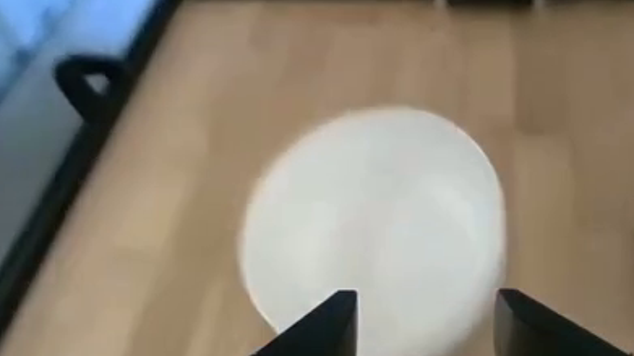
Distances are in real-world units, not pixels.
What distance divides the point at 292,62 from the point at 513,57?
0.734 ft

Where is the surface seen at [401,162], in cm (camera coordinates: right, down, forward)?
(5.3, -0.9, 32.8)

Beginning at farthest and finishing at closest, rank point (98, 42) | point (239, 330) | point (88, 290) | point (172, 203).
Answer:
point (98, 42), point (172, 203), point (88, 290), point (239, 330)

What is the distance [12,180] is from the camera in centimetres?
182.7

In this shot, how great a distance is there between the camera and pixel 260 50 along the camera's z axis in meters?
0.58

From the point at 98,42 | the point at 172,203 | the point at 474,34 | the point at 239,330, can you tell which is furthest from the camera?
the point at 98,42

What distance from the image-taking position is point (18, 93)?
2.12 metres

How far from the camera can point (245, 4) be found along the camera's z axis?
2.102 feet

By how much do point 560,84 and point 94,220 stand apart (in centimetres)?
43.5

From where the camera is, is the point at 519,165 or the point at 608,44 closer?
the point at 519,165

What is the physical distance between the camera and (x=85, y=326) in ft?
1.32

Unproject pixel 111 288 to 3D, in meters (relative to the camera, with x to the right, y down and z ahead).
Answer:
(-0.158, 0.087, 0.421)

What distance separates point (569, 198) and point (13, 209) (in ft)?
5.77

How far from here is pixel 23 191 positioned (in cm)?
178.4

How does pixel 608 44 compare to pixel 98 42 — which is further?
pixel 98 42

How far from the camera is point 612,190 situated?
39.8 centimetres

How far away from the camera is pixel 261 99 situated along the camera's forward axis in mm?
533

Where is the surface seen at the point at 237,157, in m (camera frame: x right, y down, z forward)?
(-0.070, -0.017, 0.489)

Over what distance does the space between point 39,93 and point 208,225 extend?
1.93 meters

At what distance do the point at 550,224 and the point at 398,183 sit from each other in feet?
0.48

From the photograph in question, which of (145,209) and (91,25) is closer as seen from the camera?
(145,209)

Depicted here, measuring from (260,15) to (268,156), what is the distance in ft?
0.71

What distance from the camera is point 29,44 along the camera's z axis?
2311 mm
